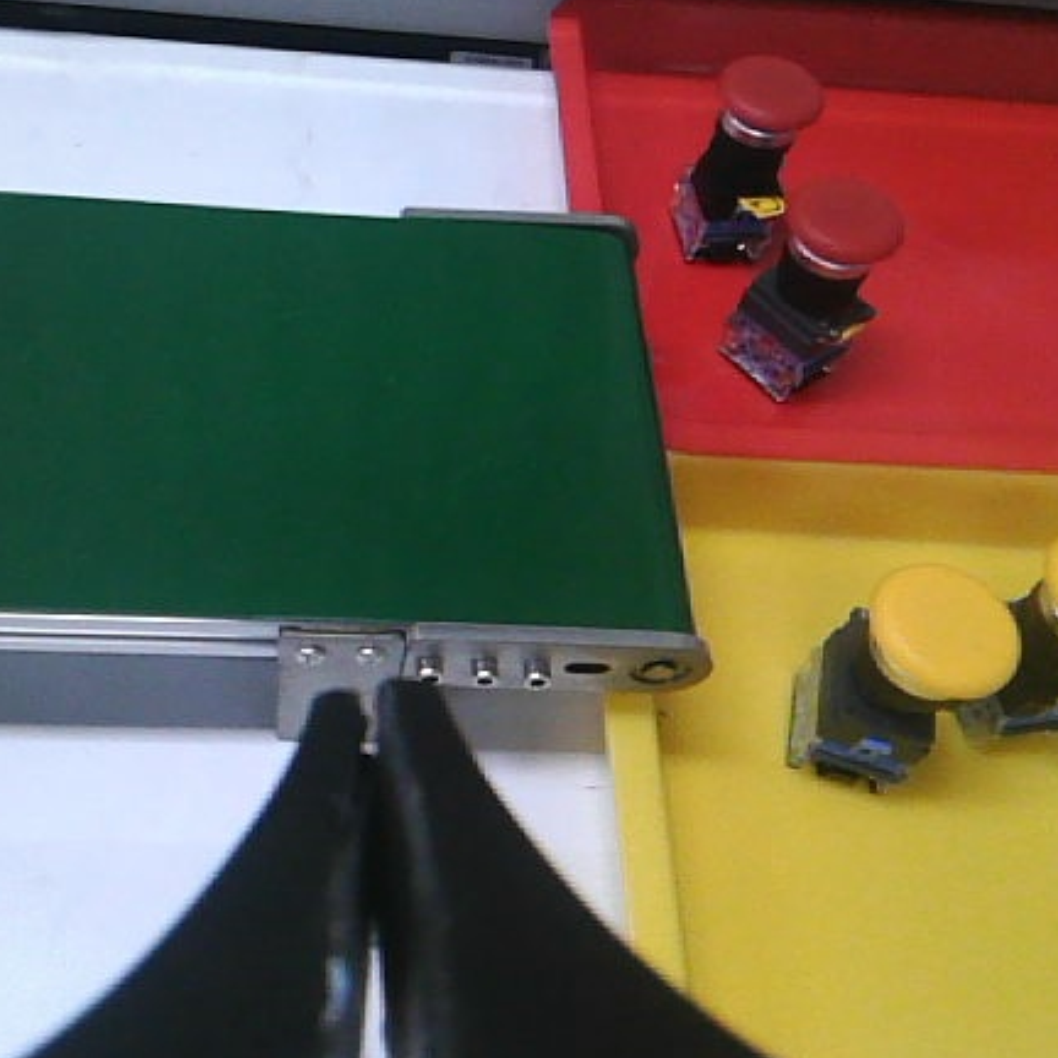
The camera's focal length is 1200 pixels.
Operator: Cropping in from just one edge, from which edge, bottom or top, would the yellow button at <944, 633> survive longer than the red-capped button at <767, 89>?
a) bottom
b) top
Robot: b
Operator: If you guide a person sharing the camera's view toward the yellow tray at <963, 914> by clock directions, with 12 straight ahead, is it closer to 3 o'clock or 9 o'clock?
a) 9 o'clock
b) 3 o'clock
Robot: b
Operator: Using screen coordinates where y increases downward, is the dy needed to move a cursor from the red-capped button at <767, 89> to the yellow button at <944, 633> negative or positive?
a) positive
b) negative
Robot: a
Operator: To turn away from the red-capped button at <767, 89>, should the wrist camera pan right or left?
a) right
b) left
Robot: b
